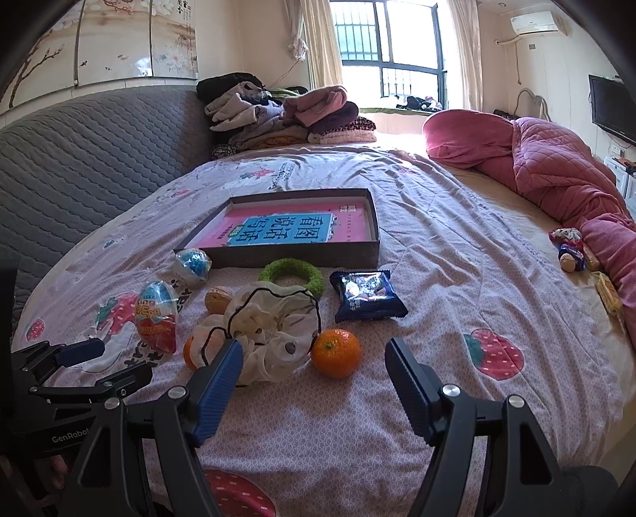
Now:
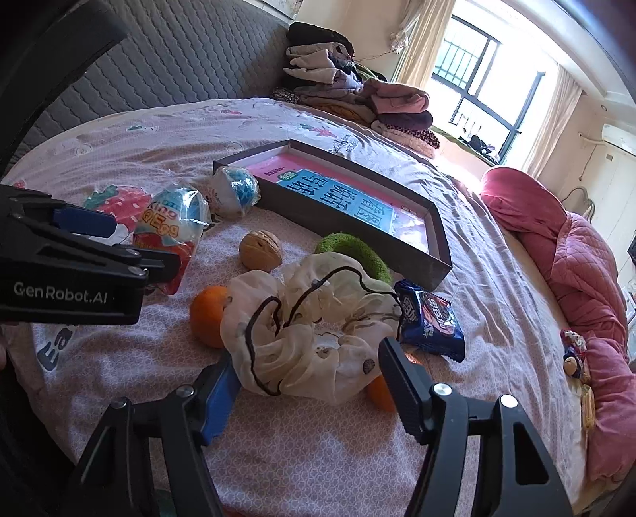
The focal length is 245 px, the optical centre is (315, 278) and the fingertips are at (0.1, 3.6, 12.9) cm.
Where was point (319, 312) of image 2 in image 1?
[255, 325]
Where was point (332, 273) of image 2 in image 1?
[250, 296]
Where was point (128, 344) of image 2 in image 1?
[155, 391]
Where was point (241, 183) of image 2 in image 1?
[190, 261]
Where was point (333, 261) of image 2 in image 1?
[252, 288]
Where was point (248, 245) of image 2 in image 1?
[208, 301]
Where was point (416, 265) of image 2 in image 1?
[349, 254]
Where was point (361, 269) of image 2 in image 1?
[271, 285]
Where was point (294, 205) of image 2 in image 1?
[240, 255]
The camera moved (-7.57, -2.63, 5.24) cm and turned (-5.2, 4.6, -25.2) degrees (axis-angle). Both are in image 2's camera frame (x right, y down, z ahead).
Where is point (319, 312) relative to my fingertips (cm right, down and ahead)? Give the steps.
Match in image 1: (255, 325)
Lens distortion: small
Without the rotation = (255, 325) rotated by (5.2, -4.6, 25.2) degrees = (225, 269)
Shift in x = 225 - 319 = -94 px
Pixels from centre = 225 - 315 = -90 px
Depth = (focal length * move right - pixels from centre * move ahead) / shift = (245 * (-7.57) - (-90) * 5.24) / (-94) = (-1854.65 - (-471.6)) / (-94) = -1383.05 / (-94) = 14.7 cm
Right of the camera = (x - centre x) * depth / focal length = (319 - 315) * 14.7 / 245 = 0.2 cm
Down from the camera = (y - centre y) * depth / focal length = (312 - 278) * 14.7 / 245 = 2.0 cm
Offset = (right, down, depth) - fingertips = (0.2, 2.0, 14.7) - (0.1, 3.6, 12.9) = (0.1, -1.6, 1.8) cm
Would the fingertips close on that exact spot? no
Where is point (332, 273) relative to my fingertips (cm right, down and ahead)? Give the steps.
Match in image 1: (250, 296)
Lens distortion: small
Without the rotation = (250, 296) rotated by (5.2, -4.6, 25.2) degrees = (232, 240)
Shift in x = 232 - 332 = -100 px
Pixels from centre = 232 - 315 = -83 px
Depth = (focal length * move right - pixels from centre * move ahead) / shift = (245 * (-7.57) - (-83) * 5.24) / (-100) = (-1854.65 - (-434.92)) / (-100) = -1419.73 / (-100) = 14.2 cm
Right of the camera = (x - centre x) * depth / focal length = (332 - 315) * 14.2 / 245 = 1.0 cm
Down from the camera = (y - centre y) * depth / focal length = (273 - 278) * 14.2 / 245 = -0.3 cm
Offset = (right, down, depth) - fingertips = (1.0, -0.3, 14.2) - (0.1, 3.6, 12.9) = (0.9, -3.9, 1.3) cm
Would the fingertips close on that exact spot? no
